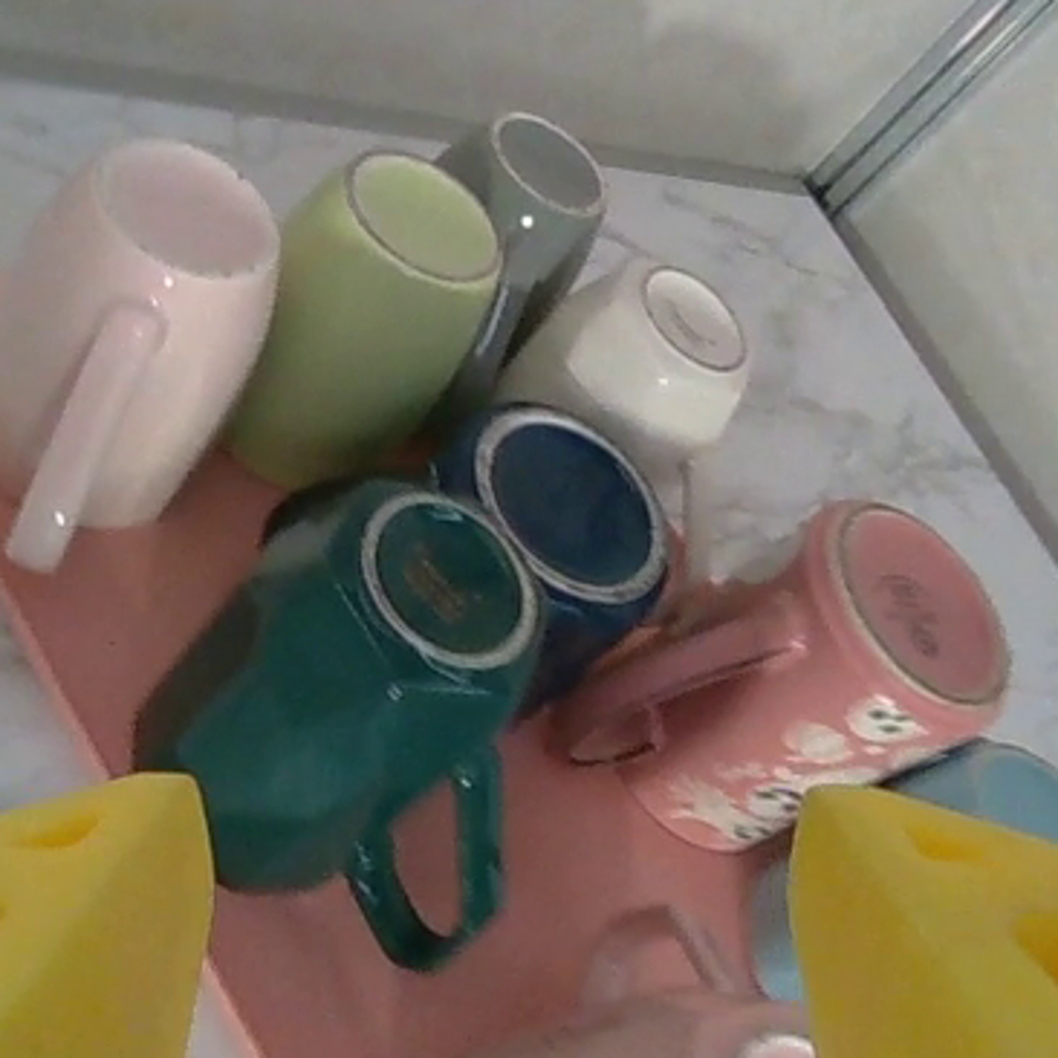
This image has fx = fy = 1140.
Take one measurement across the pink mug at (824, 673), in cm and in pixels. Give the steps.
Physical size ≈ 14.0 cm
Opposite edges: (639, 801), (970, 572)
Size in pixels = sqrt((970 - 639)^2 + (801 - 572)^2) = 402 px
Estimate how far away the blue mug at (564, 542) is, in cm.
35.5
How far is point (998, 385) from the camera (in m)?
0.789
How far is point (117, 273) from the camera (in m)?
0.290
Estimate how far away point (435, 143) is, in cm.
59.8
